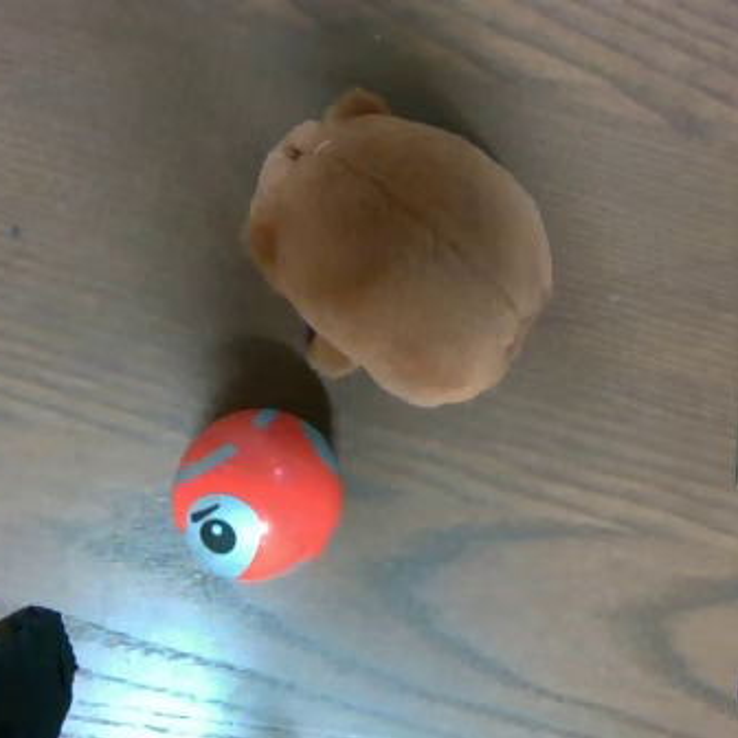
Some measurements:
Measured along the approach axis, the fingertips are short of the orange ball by 11.7cm.
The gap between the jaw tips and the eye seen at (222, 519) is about 13.8cm.
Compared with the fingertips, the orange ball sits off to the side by 4.3cm left.
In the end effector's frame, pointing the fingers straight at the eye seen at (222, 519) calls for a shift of 5.3cm left and 6.0cm down.
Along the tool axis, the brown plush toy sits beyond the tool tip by 14.5cm.
